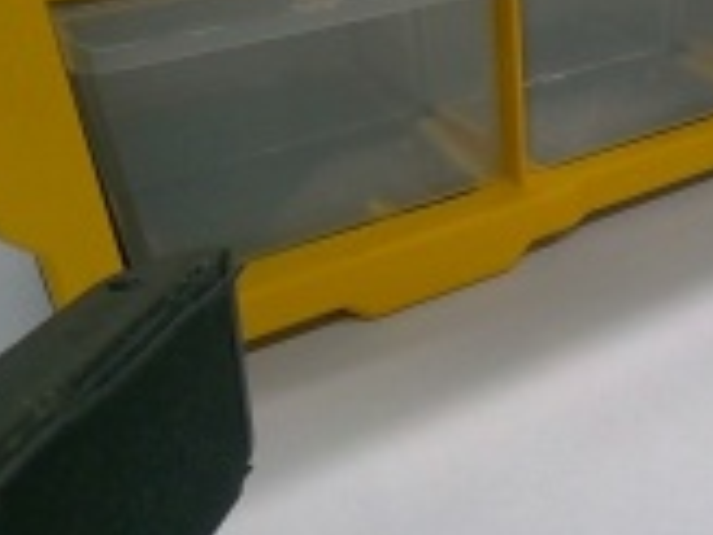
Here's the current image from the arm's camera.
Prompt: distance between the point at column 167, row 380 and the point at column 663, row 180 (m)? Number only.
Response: 0.272

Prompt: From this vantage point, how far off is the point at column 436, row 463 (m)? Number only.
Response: 0.239

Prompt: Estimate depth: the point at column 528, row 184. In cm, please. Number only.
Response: 30.3

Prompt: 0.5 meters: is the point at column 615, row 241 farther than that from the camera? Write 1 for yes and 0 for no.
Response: 0

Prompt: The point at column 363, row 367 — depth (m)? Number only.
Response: 0.277

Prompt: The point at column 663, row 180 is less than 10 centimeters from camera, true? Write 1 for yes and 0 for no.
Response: 0

